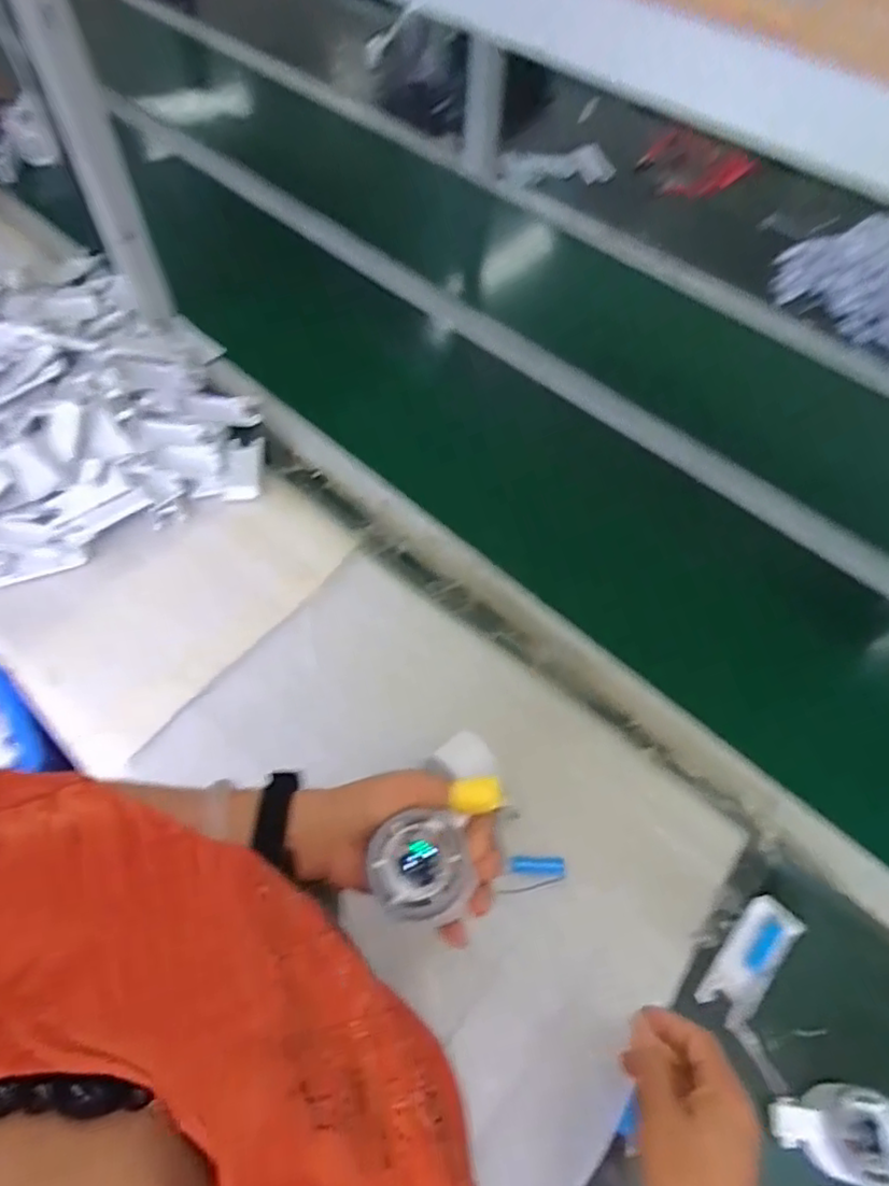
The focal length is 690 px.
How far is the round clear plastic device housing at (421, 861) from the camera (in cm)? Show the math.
Edges: (421, 810), (421, 922)
Real size ≈ 6.3 cm
Apparent size = 922 - 810 = 112 px
Depth = focal length × real size / apparent size = 690 × 6.3 / 112 = 38.8 cm
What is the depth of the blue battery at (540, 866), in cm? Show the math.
Edges: (507, 863), (565, 867)
Real size ≈ 5.1 cm
Apparent size = √((565 - 507)² + (867 - 863)²) = 58 px
Depth = focal length × real size / apparent size = 690 × 5.1 / 58 = 60.7 cm
